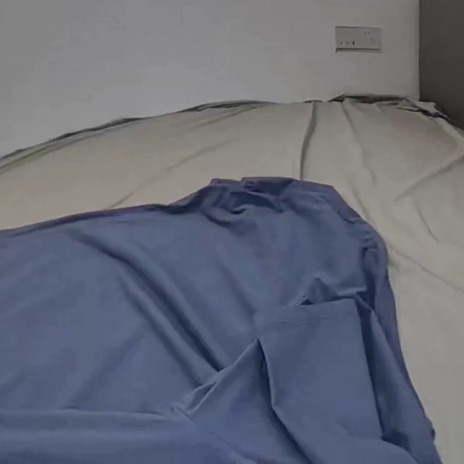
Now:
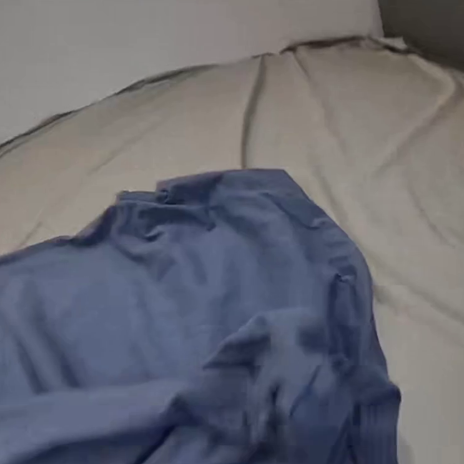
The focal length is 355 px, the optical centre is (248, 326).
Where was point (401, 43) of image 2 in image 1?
[432, 107]
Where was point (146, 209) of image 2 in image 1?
[236, 192]
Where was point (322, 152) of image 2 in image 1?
[359, 180]
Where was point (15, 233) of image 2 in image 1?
[104, 199]
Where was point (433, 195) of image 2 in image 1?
[435, 216]
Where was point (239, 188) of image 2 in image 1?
[302, 190]
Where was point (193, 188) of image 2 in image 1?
[271, 185]
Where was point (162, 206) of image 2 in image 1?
[248, 192]
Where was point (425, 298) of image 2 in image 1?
[421, 269]
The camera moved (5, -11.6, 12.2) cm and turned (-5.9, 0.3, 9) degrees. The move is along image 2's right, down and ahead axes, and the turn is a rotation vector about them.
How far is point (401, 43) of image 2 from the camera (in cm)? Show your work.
In image 1: (432, 107)
Lens distortion: too large to triangulate
Depth by eye: about 77.1 cm
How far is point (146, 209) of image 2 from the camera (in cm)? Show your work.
In image 1: (236, 192)
Lens distortion: too large to triangulate
Depth by eye: about 33.9 cm
